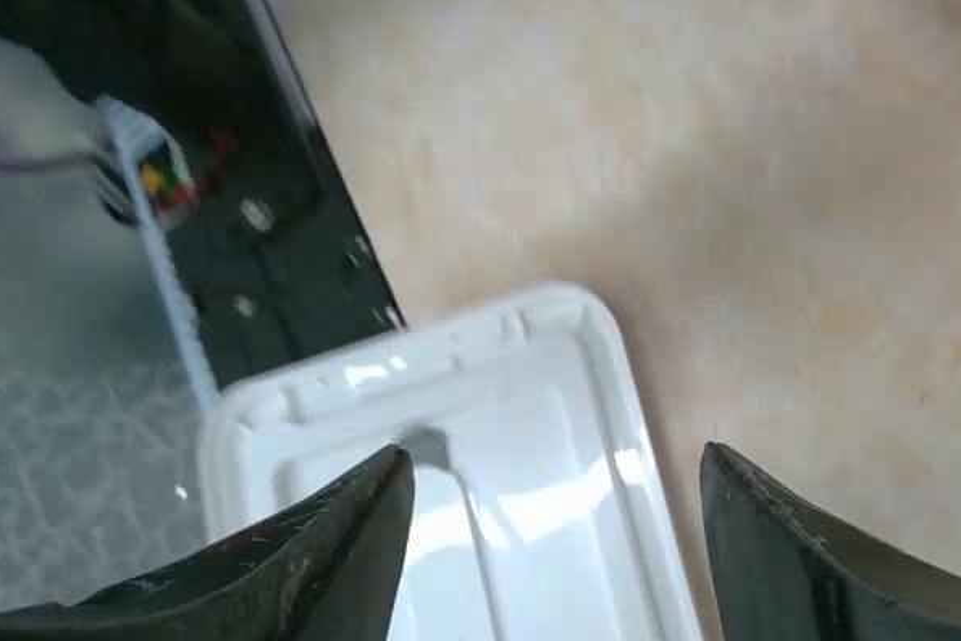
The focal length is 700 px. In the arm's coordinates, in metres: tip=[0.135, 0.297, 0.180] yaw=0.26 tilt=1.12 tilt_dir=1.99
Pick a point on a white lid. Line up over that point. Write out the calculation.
White lid: pixel (425, 391)
Where the gripper would land: (678, 491)
Offset right in the picture ≈ -0.120 m
Offset up in the picture ≈ 0.048 m
Picture right, in the arm's axes = (cos(yaw), sin(yaw)) = (cos(0.26), sin(0.26)) = (0.966, 0.257)
Picture up, in the arm's axes = (-sin(yaw), cos(yaw)) = (-0.257, 0.966)
Move = offset right * picture right + offset up * picture up = -0.120 * (0.966, 0.257) + 0.048 * (-0.257, 0.966) = (-0.128, 0.016) m
New position = tip + move = (0.135, 0.297) + (-0.128, 0.016) = (0.007, 0.313) m
Length of the move = sqrt((-0.128)^2 + 0.016^2) = 0.129 m
Lined up to begin with (within 0.02 m)? 0.129 >= 0.02, so no
